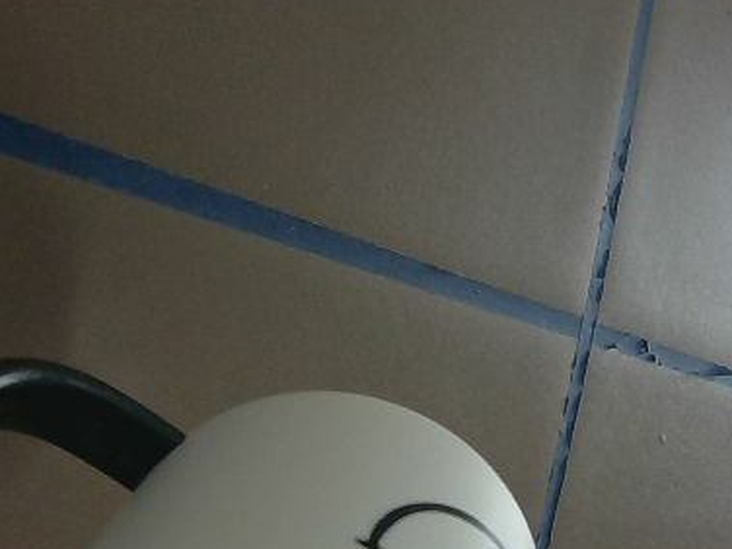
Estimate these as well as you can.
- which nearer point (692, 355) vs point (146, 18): point (146, 18)
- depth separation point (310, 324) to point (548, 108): 2.6 in
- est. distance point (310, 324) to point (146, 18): 4.2 in
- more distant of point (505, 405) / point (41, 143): point (505, 405)
